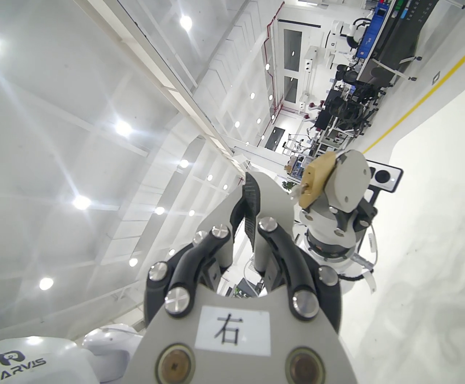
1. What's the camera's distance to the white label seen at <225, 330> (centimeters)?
about 5.1 cm
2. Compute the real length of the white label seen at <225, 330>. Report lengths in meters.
about 0.022 m
